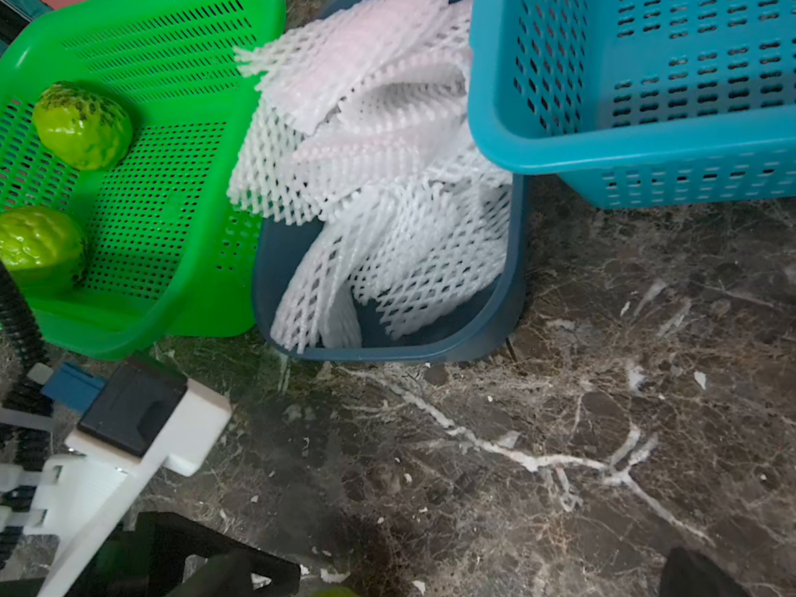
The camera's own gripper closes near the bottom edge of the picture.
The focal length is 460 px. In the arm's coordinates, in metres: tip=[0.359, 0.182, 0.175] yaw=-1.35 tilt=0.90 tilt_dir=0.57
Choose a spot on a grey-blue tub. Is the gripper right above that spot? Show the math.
Grey-blue tub: pixel (438, 345)
Where the gripper would land: (572, 537)
Offset right in the image ~ -0.044 m
Offset up in the image ~ 0.079 m
Image right, in the arm's axes = (cos(yaw), sin(yaw)) = (cos(-1.35), sin(-1.35)) = (0.219, -0.976)
Image up, in the arm's axes = (-sin(yaw), cos(yaw)) = (0.976, 0.219)
Move = offset right * image right + offset up * image up = -0.044 * (0.219, -0.976) + 0.079 * (0.976, 0.219) = (0.067, 0.060) m
Goal = tip + move = (0.359, 0.182) + (0.067, 0.060) = (0.426, 0.242) m
Length of the move = sqrt(0.067**2 + 0.060**2) = 0.090 m
Lined up (within 0.02 m)? 0.090 >= 0.02, so no
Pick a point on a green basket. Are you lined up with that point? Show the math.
Green basket: pixel (97, 335)
Where the gripper would land: (572, 537)
Offset right in the image ~ -0.250 m
Offset up in the image ~ 0.098 m
Image right, in the arm's axes = (cos(yaw), sin(yaw)) = (cos(-1.35), sin(-1.35)) = (0.219, -0.976)
Image up, in the arm's axes = (-sin(yaw), cos(yaw)) = (0.976, 0.219)
Move = offset right * image right + offset up * image up = -0.250 * (0.219, -0.976) + 0.098 * (0.976, 0.219) = (0.041, 0.265) m
Goal = tip + move = (0.359, 0.182) + (0.041, 0.265) = (0.400, 0.447) m
Length of the move = sqrt(0.041**2 + 0.265**2) = 0.268 m
Lined up (within 0.02 m)? 0.268 >= 0.02, so no
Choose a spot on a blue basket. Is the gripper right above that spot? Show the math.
Blue basket: pixel (794, 144)
Where the gripper would land: (572, 537)
Offset right in the image ~ 0.096 m
Offset up in the image ~ 0.116 m
Image right, in the arm's axes = (cos(yaw), sin(yaw)) = (cos(-1.35), sin(-1.35)) = (0.219, -0.976)
Image up, in the arm's axes = (-sin(yaw), cos(yaw)) = (0.976, 0.219)
Move = offset right * image right + offset up * image up = 0.096 * (0.219, -0.976) + 0.116 * (0.976, 0.219) = (0.134, -0.068) m
Goal = tip + move = (0.359, 0.182) + (0.134, -0.068) = (0.493, 0.114) m
Length of the move = sqrt(0.134**2 + (-0.068)**2) = 0.150 m
Lined up (within 0.02 m)? 0.150 >= 0.02, so no
